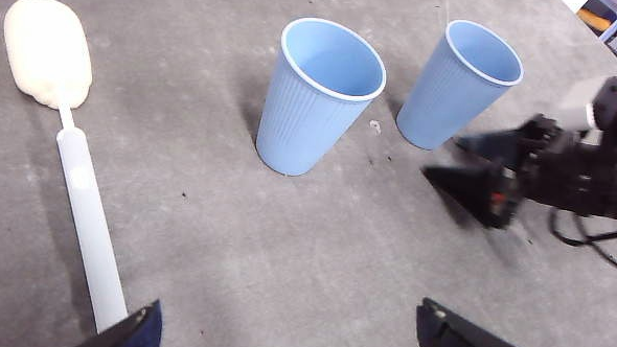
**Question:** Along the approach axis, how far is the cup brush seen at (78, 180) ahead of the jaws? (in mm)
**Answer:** 187

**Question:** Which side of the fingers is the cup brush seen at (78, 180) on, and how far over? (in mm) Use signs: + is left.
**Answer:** +138

